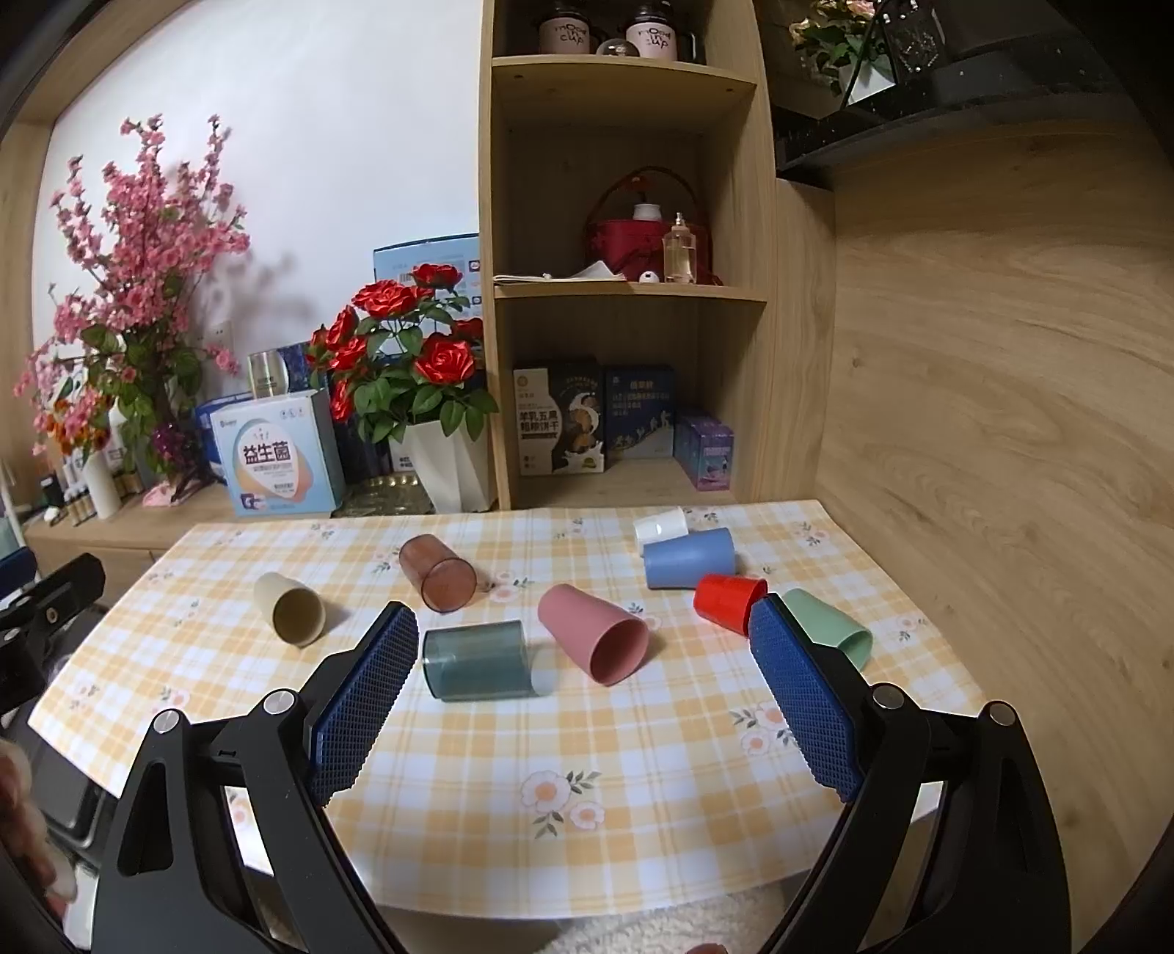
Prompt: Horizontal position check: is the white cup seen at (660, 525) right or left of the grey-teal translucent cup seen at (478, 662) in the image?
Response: Right.

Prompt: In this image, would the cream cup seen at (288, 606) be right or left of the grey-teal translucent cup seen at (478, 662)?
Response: Left.

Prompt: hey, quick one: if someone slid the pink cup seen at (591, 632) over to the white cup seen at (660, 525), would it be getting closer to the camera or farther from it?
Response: Farther.

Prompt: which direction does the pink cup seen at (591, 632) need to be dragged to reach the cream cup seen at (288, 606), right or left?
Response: Left.

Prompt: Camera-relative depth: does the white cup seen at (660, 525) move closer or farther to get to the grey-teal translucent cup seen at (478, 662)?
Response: Closer.

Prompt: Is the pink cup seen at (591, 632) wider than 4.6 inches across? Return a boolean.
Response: False

